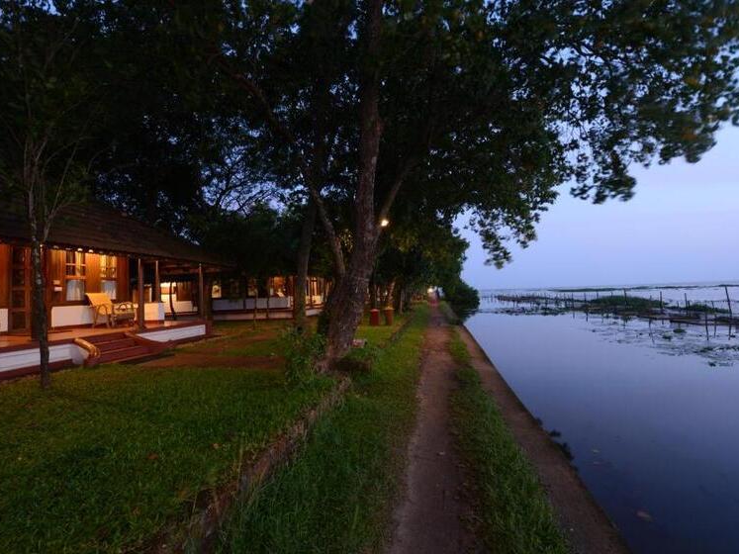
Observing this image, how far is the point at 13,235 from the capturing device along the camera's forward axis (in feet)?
26.4

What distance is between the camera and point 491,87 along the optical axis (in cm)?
800

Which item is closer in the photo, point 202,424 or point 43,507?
point 43,507

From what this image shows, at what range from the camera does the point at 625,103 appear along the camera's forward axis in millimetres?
7467

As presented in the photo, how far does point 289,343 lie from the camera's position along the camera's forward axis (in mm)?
7675

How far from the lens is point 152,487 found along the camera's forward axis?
11.6 ft

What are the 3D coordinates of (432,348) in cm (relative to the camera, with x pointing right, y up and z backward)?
(233, -265, -1599)

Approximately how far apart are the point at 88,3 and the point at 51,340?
260 inches

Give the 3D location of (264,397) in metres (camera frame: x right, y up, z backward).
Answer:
(-1.54, -1.76, -6.38)

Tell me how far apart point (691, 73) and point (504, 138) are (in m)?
3.56

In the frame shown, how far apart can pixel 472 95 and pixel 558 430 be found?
6792 millimetres

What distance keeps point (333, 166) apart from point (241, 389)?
29.3ft

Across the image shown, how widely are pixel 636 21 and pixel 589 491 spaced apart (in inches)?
250

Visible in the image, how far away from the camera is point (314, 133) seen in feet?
40.3

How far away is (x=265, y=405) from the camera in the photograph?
591 cm

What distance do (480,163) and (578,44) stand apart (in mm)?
3760

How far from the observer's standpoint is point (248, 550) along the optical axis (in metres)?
3.26

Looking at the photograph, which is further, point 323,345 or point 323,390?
point 323,345

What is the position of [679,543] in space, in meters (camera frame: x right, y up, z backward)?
(3.44, -2.96, -4.79)

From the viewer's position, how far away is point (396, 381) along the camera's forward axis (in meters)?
9.38

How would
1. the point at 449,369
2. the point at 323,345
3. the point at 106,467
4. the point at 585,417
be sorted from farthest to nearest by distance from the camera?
the point at 449,369, the point at 585,417, the point at 323,345, the point at 106,467

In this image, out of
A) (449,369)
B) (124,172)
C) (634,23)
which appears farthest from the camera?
(124,172)

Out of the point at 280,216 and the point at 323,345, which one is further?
the point at 280,216
